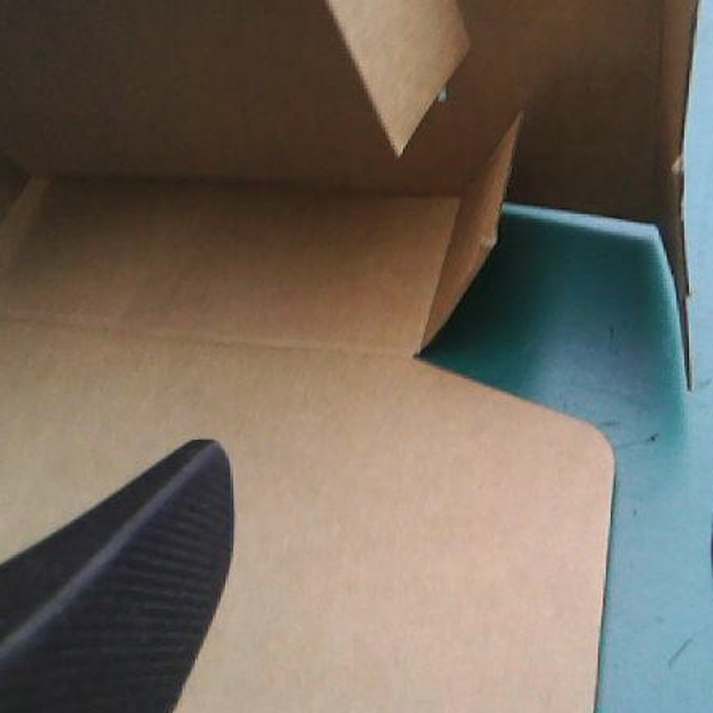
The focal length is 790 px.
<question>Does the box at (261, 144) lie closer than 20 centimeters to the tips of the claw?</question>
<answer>nope</answer>
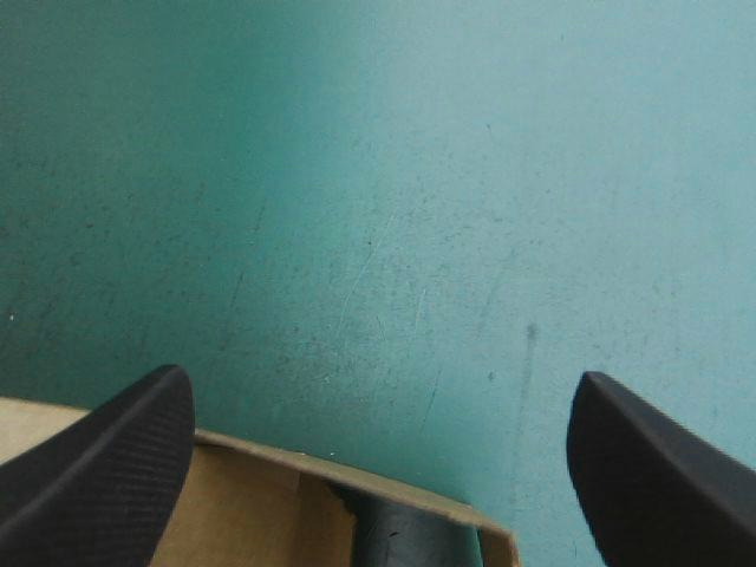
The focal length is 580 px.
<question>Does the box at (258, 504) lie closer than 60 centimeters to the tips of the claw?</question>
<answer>yep</answer>
